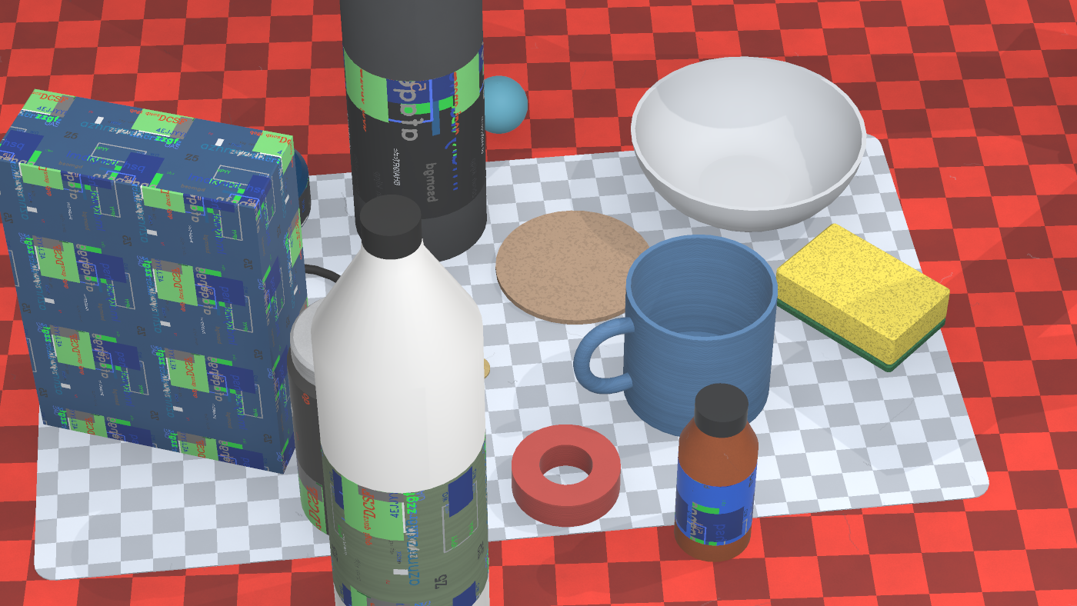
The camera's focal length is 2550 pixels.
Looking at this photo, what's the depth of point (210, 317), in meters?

1.46 m.

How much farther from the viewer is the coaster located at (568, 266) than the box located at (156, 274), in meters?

0.22 m.

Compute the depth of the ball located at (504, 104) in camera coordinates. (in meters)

1.74 m.

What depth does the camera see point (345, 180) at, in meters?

1.73 m.

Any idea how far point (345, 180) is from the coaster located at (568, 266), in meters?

0.17 m.

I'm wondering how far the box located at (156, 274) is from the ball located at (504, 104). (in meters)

0.37 m.

